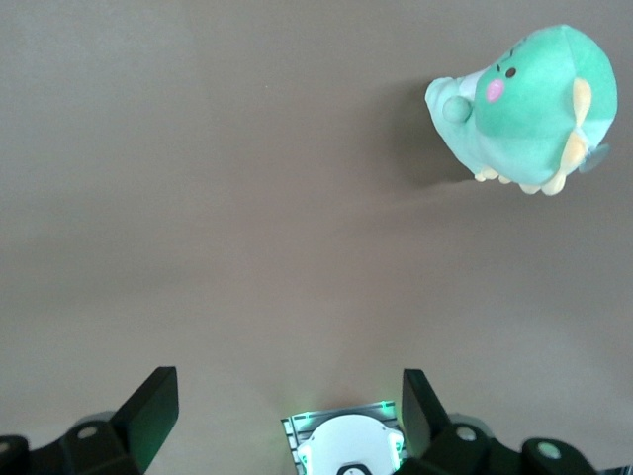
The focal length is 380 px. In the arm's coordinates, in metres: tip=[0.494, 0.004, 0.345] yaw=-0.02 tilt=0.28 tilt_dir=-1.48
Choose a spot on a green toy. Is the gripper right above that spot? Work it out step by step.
Green toy: pixel (526, 121)
Where the gripper would land: (298, 180)
Error right in the image ≈ 0.184 m
Error up in the image ≈ 0.088 m
Image right, in the arm's axes = (cos(yaw), sin(yaw)) = (cos(-0.02), sin(-0.02)) = (1.000, -0.020)
Image up, in the arm's axes = (-sin(yaw), cos(yaw)) = (0.020, 1.000)
Move = error right × image right + error up × image up = 0.184 × (1.000, -0.020) + 0.088 × (0.020, 1.000) = (0.186, 0.084) m
New position = tip + move = (0.494, 0.004) + (0.186, 0.084) = (0.680, 0.088) m
Length of the move = √(0.186² + 0.084²) = 0.204 m
Lined up (within 0.02 m)? 0.204 ≥ 0.02, so no
